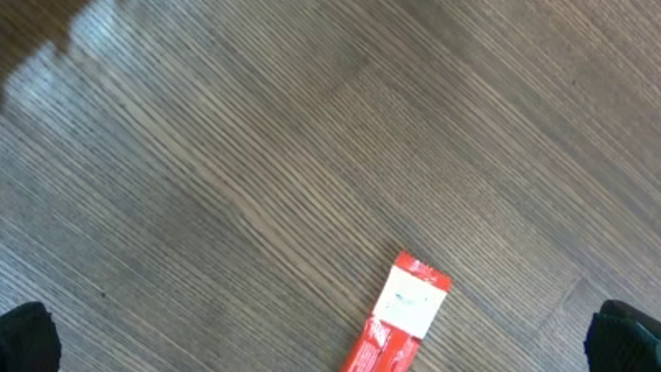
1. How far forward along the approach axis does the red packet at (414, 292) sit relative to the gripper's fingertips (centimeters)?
13.0
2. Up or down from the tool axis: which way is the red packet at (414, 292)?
down
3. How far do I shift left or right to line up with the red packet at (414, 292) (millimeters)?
right by 44
